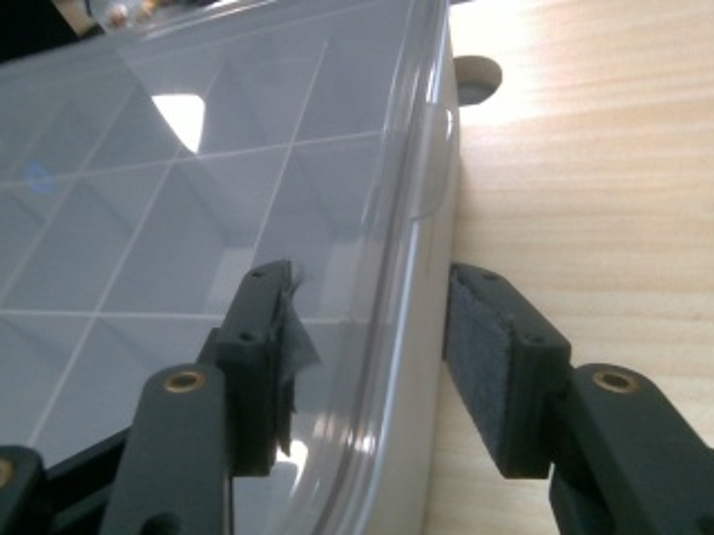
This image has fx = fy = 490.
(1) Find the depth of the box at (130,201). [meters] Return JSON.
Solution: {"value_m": 0.207}
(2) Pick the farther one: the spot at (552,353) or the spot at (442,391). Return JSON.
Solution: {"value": "spot at (442,391)"}
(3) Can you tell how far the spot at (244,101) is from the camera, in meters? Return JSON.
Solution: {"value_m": 0.220}
